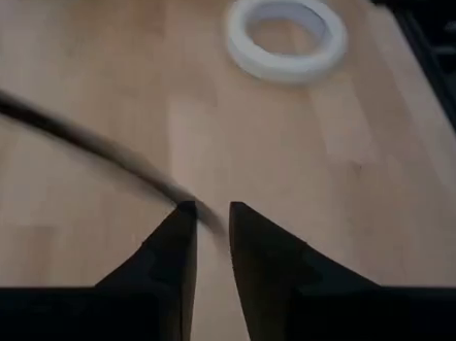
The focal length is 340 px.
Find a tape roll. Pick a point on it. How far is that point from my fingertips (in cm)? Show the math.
Where the fingertips would meet: at (211, 216), depth ~ 11.0 cm
Tape roll: at (289, 5), depth ~ 33.9 cm
Ahead = object depth - fingertip depth = 33.9 - 11.0 = 22.9 cm
Right of the fingertips ~ 10.1 cm
Down from the fingertips ~ -17.5 cm
Straight-line distance = sqrt(ahead**2 + right**2 + down**2) = sqrt(22.9**2 + 10.1**2 + (-17.5)**2) = 30.5 cm
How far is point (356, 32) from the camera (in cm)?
34.2
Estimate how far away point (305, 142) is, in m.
0.28
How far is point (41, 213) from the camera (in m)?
0.24
